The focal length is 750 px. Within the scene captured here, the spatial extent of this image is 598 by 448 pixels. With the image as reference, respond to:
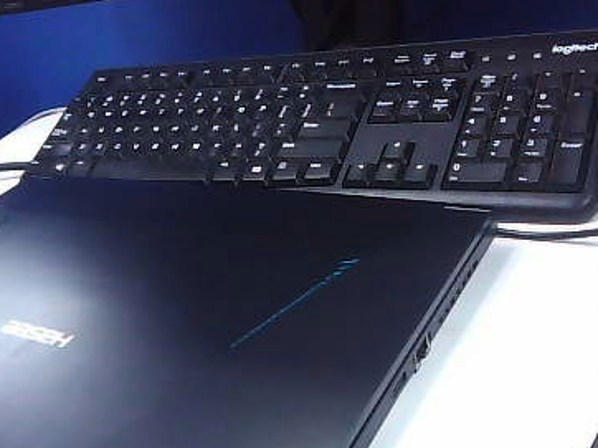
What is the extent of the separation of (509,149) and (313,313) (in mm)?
184

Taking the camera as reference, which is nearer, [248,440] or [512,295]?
[248,440]

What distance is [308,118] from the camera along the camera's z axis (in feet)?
1.770

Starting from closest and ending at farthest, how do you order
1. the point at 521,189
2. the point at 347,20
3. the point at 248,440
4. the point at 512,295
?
the point at 248,440
the point at 512,295
the point at 521,189
the point at 347,20

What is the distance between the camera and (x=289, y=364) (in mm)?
316

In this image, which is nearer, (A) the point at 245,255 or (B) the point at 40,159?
(A) the point at 245,255

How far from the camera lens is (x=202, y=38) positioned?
2.439ft

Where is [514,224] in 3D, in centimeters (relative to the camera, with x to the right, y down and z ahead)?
(12.2, 0.0, 43.9)

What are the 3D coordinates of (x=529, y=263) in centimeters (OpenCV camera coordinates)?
(11.8, 2.1, 40.0)

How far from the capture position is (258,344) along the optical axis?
0.332 metres

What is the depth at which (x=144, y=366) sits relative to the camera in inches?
13.03

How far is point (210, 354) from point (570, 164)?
237 mm

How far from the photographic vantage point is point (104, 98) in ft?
2.133

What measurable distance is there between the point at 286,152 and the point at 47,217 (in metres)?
0.170

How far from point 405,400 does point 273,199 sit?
176mm

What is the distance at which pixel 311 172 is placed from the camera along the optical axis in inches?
19.72

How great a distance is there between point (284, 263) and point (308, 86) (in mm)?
213

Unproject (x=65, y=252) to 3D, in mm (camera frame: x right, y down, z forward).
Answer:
(-142, 17, 448)

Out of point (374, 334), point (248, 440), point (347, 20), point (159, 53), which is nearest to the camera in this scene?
point (248, 440)

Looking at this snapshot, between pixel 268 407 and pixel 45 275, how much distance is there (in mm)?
193

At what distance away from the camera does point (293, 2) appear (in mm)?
603

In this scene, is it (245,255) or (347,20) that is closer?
(245,255)

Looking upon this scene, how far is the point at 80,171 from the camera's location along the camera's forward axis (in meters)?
0.589
